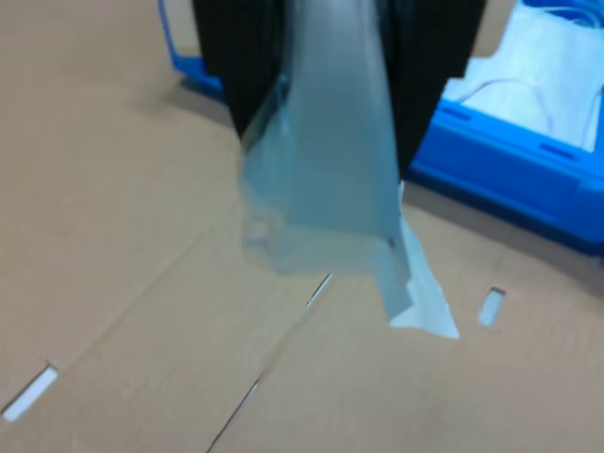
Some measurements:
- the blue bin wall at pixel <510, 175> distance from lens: 32.8 cm
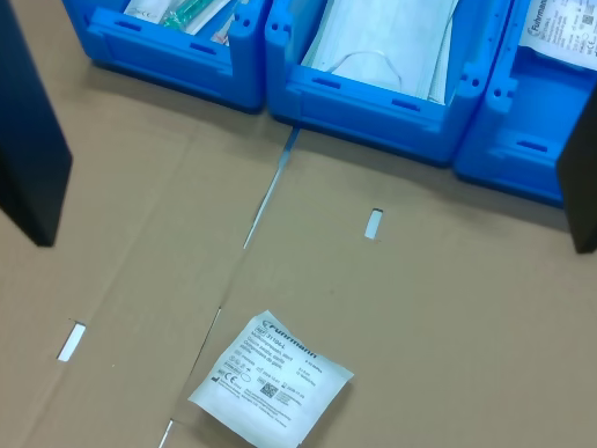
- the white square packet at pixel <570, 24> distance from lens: 58.0 cm
